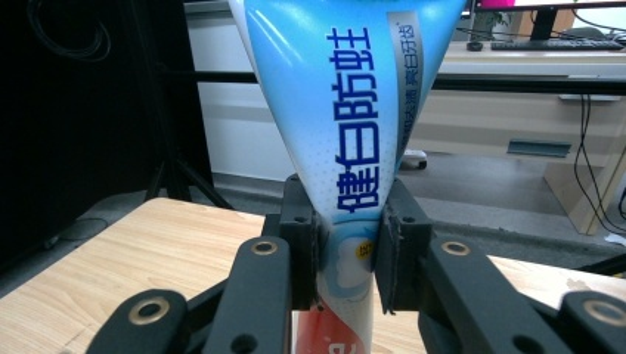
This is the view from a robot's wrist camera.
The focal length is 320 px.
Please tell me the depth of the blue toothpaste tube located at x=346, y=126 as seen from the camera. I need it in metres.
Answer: 0.076 metres
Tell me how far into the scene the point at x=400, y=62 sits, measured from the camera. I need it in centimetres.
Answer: 7.4 centimetres
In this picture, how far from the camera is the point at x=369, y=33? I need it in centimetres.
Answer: 7.3 centimetres
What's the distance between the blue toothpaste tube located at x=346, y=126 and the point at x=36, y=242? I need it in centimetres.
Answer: 168.3 centimetres
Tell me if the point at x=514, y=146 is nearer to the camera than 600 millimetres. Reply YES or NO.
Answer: NO
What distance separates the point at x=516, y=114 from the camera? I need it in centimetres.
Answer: 127.7 centimetres
